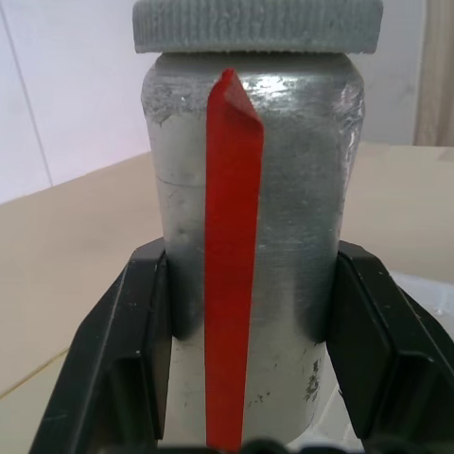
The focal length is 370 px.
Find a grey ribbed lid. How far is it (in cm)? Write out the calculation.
Pixel: (167, 26)
Edge pixels: (133, 26), (379, 26)
Size in the image = 379 - 133 = 246 px
Real size ≈ 4.1 cm
Distance = focal length * real size / size in the image = 370 * 4.1 / 246 = 6.2 cm
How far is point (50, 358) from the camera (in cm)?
25.1
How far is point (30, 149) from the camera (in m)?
0.613
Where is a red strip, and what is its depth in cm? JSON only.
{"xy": [233, 311], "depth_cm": 7.0}
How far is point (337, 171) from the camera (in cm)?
6.7
